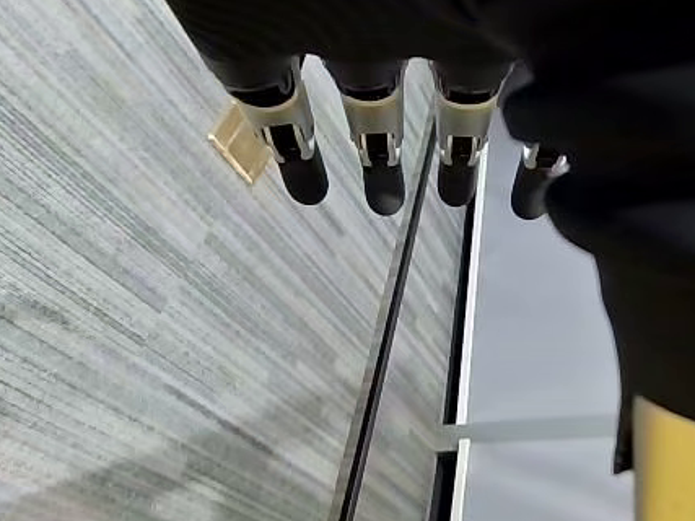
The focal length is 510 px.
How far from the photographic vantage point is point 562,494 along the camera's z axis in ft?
3.229

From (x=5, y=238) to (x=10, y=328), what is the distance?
101mm

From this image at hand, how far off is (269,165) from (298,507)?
59.7 cm

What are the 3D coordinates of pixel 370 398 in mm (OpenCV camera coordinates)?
(47, 286, 1032)

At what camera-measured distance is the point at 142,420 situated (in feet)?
2.209

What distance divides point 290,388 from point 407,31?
832 mm

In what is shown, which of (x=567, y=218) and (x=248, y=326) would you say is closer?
(x=567, y=218)

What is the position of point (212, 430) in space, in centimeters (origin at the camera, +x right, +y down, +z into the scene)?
(-19.4, 24.7, 73.7)

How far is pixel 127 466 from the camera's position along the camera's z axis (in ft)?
2.108

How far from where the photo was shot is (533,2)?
52 mm

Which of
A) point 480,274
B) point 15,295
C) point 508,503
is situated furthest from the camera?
point 480,274

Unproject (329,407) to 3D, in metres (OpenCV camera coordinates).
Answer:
(-0.034, 0.274, 0.927)

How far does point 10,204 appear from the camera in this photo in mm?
643

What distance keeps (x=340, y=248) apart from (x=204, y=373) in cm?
42.7

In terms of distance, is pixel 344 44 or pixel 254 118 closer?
pixel 344 44

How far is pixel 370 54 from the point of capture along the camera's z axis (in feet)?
0.286

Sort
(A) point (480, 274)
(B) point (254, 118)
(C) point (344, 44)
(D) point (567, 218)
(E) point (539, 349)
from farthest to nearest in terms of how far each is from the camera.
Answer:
(A) point (480, 274) > (E) point (539, 349) > (B) point (254, 118) > (C) point (344, 44) > (D) point (567, 218)

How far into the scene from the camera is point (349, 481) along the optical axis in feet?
3.010

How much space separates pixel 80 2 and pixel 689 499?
35.37 inches

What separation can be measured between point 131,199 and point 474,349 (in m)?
0.962

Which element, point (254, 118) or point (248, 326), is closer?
point (254, 118)

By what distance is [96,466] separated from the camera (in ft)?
2.029

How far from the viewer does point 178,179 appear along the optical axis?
2.662 feet
